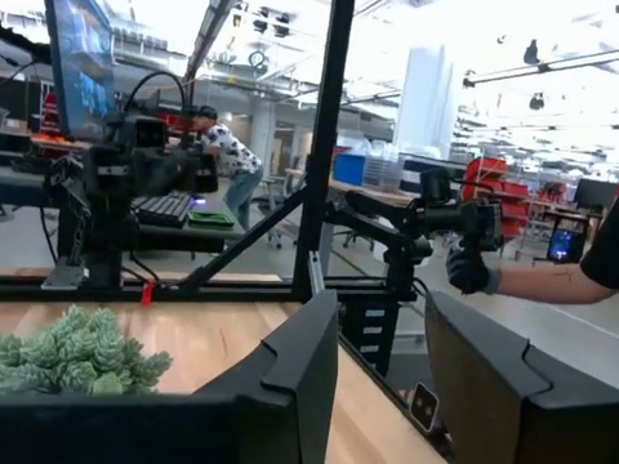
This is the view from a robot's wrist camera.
Operator: Estimate depth: the surface at <245, 302>. Use centimetres.
Robot: Its depth is about 81.7 cm.
Operator: Distance of the surface at <146, 304> relative to the surface at <451, 25>? Use centimetres.
Robot: 504.4 cm
Operator: Identify the one closer to the camera: the surface at <361, 349> or the surface at <533, 155>.
Robot: It's the surface at <361, 349>.
